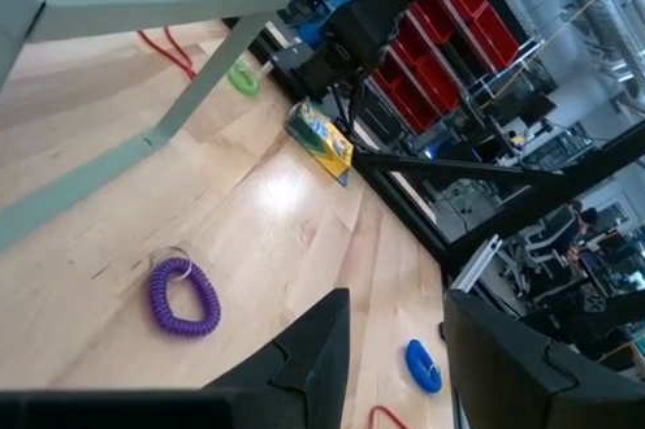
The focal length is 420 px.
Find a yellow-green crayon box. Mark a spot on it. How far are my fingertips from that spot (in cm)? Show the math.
Where the fingertips would meet: pixel (400, 311), depth: about 11.0 cm
Yellow-green crayon box: pixel (310, 125), depth: about 53.6 cm
Ahead = object depth - fingertip depth = 53.6 - 11.0 = 42.6 cm
Right of the fingertips: about -7.5 cm
Down from the fingertips: about -16.2 cm
Total distance = sqrt(ahead^2 + right^2 + down^2) = sqrt(42.6^2 + (-7.5)^2 + (-16.2)^2) = 46.2 cm
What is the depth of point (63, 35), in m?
0.103
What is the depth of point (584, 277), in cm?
414.5
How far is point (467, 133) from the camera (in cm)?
387.7
